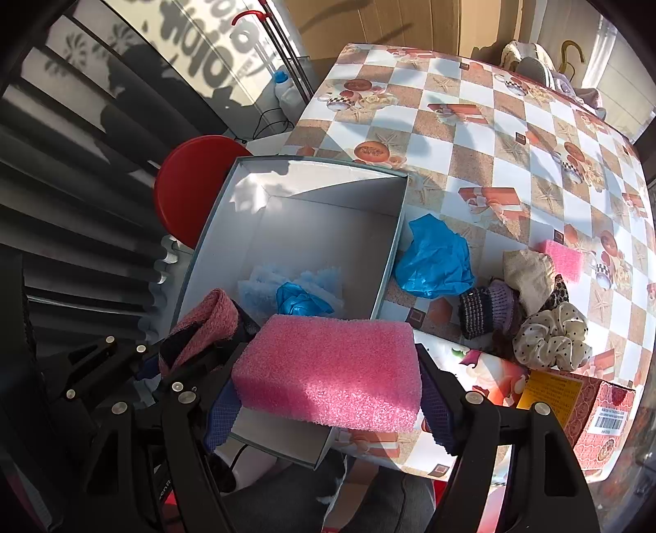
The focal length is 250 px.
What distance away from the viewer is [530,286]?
20.5 cm

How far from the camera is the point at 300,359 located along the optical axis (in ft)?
0.30

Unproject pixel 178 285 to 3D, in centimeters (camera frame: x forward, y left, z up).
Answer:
(107.4, 73.9, -2.4)

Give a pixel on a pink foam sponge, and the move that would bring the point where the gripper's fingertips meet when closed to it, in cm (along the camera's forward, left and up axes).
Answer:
[332, 376], offset (-4.5, 0.1, 0.2)

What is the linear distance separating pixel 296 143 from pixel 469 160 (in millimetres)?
272

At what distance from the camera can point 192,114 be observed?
2.745 feet

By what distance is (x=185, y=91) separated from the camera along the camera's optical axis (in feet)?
2.40

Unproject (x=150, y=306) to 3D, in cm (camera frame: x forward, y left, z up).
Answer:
(100.5, 88.3, -12.6)

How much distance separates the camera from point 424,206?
0.30 m

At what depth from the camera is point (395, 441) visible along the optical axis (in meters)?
0.25

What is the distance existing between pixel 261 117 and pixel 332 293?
3.406ft

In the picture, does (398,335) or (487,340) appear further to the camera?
(487,340)

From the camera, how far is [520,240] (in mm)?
261

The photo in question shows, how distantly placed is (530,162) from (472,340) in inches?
11.56

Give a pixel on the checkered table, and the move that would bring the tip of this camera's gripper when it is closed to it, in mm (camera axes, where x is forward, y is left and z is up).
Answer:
(471, 135), offset (170, -216, 259)

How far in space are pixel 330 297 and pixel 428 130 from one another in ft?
0.96

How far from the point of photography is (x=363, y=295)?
0.975 ft

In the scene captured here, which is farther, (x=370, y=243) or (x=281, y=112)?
(x=281, y=112)

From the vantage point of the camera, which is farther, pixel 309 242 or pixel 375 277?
pixel 309 242
